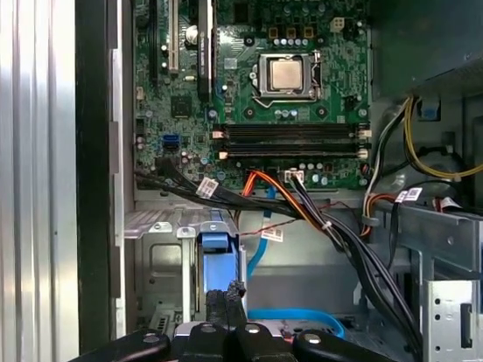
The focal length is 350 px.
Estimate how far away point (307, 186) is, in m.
0.360
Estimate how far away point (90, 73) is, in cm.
20.5
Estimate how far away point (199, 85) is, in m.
0.292
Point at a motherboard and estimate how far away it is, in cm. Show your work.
Position in the image: (252, 46)
Edge pixels: (135, 73), (367, 73)
Span in the image = 367 − 135 = 232 px
Physical span ≈ 24.3 cm
Distance from the camera = focal length × physical span / span in the image = 350 × 24.3 / 232 = 36.7 cm
